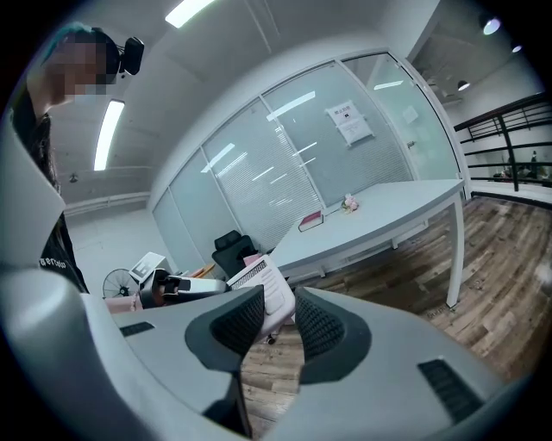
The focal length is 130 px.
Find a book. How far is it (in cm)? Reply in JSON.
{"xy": [313, 220], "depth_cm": 90.6}
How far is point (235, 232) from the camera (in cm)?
169.8
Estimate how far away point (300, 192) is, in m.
1.48
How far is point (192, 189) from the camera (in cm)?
191.3
